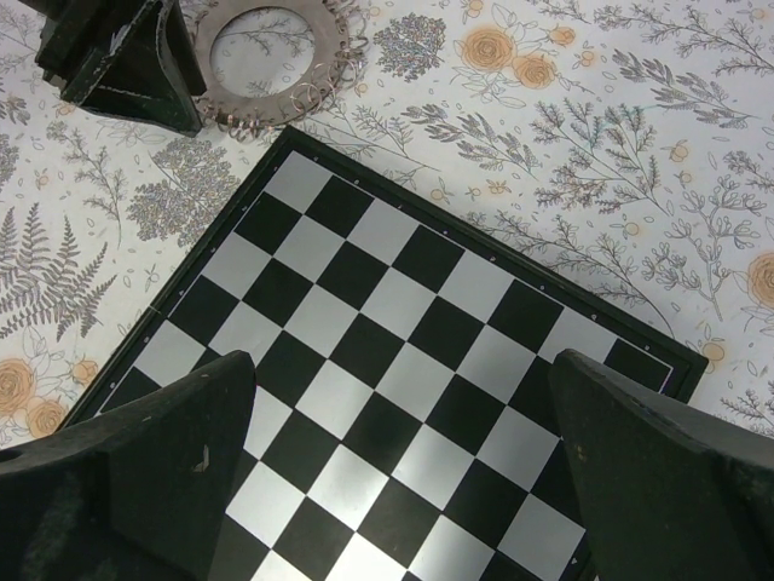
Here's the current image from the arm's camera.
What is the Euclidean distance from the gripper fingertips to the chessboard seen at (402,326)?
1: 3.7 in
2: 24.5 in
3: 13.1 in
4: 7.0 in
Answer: 4
